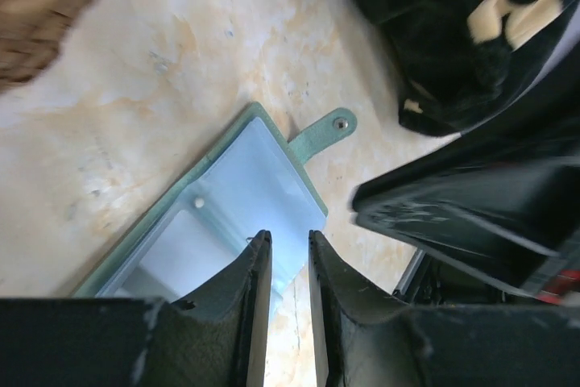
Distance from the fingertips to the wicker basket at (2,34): 112 millimetres.
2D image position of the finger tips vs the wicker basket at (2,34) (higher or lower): Lower.
